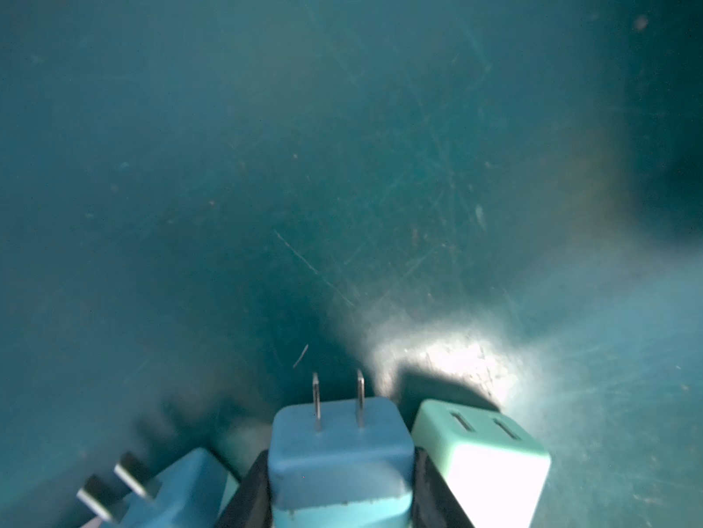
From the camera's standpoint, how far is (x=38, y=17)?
0.074 meters

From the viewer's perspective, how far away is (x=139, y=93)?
0.080m

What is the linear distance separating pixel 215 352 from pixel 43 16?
93 mm

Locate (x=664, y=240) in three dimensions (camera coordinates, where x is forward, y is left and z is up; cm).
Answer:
(11.3, -11.5, 0.8)

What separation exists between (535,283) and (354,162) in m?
0.076

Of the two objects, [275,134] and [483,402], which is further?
[483,402]

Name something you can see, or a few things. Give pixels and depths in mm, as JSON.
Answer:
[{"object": "light-blue plug", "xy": [338, 439], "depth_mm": 78}, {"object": "green plug", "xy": [482, 452], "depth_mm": 86}]

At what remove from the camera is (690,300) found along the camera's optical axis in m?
0.120

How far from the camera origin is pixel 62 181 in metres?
0.080

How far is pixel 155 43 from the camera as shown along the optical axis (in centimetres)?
7.9

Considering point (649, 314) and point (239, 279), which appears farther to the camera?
point (649, 314)

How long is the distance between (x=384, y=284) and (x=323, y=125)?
5.0 cm

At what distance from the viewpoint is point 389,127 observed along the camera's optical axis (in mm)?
92

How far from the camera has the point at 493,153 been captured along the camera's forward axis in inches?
3.86

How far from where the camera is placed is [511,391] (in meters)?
0.115

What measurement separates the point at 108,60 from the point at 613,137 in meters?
0.153

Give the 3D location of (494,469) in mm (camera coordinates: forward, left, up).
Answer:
(87, -43, -58)
